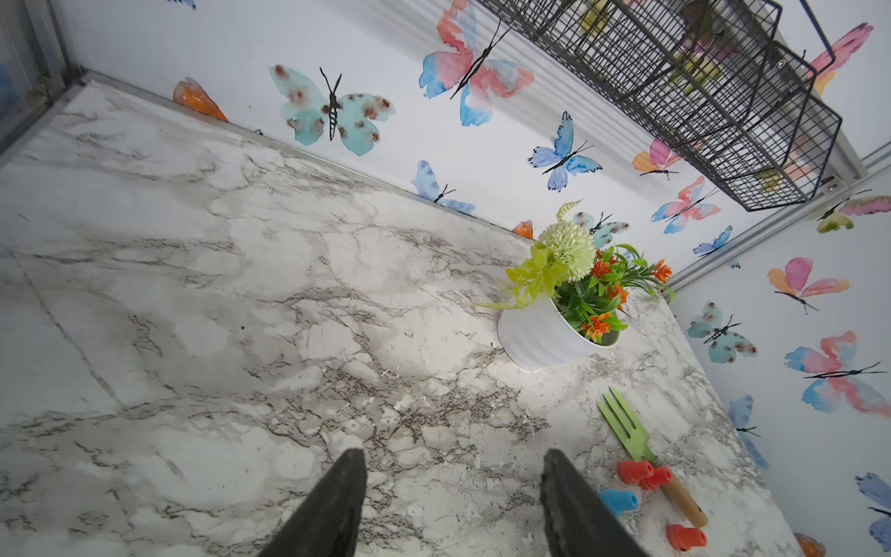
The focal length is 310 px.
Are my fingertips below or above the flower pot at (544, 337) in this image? The fingertips appear below the flower pot at (544, 337) in the image.
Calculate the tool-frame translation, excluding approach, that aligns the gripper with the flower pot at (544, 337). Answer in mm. Shift 111 mm right and 130 mm down.
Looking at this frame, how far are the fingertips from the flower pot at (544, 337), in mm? Distance is 292 mm.
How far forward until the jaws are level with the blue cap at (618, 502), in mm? Approximately 156 mm.
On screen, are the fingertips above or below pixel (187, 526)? The fingertips appear above pixel (187, 526) in the photo.
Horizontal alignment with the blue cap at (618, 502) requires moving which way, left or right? Looks like right.
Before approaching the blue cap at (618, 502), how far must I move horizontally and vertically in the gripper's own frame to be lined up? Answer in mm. The gripper should go 197 mm right and 290 mm down.
